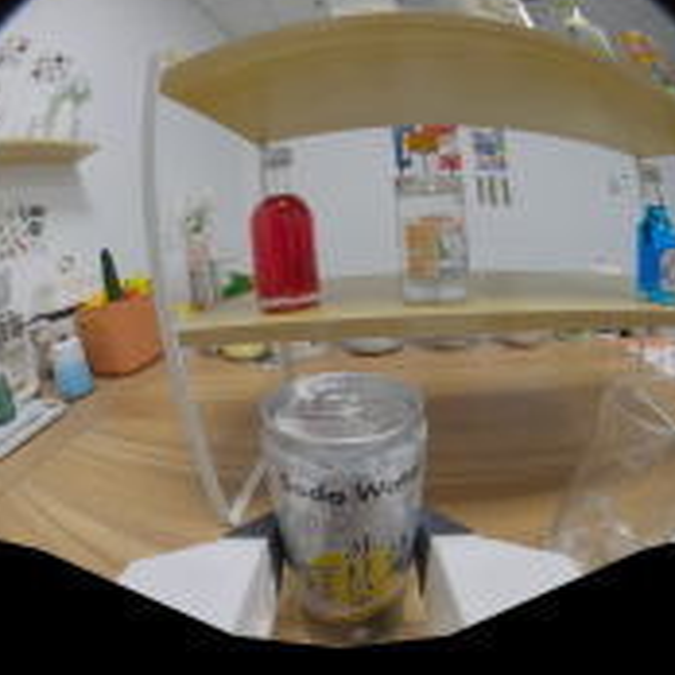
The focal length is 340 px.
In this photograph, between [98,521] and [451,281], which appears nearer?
[451,281]

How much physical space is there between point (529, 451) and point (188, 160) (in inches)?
66.21

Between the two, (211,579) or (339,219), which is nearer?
(211,579)

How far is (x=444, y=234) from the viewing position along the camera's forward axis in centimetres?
15.9

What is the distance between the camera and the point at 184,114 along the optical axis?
1231 millimetres

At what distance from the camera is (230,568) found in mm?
73

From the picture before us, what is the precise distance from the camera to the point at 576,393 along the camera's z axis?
357 mm

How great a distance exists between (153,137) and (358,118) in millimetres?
199

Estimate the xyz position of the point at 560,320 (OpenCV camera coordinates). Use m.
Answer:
(0.112, -0.009, 0.144)

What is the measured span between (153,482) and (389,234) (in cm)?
184.0

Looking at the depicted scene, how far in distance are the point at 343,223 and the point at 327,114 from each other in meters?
1.72

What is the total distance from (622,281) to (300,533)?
35.4 centimetres

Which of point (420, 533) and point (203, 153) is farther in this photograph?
point (203, 153)

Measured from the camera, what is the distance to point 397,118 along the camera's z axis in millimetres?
273

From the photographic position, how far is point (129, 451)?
0.33 m

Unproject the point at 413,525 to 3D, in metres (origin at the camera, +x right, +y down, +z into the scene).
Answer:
(0.025, 0.062, 0.097)

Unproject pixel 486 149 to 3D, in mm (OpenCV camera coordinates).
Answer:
(876, -1119, 1635)

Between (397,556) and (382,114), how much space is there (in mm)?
325

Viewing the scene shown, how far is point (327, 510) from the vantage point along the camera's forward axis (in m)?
0.09

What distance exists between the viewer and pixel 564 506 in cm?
11.8

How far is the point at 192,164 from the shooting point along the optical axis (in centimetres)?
136.8

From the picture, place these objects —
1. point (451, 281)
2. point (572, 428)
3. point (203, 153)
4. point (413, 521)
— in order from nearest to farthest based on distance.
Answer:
point (413, 521)
point (451, 281)
point (572, 428)
point (203, 153)

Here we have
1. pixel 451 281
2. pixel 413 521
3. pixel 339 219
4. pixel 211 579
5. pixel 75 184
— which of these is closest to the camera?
pixel 211 579
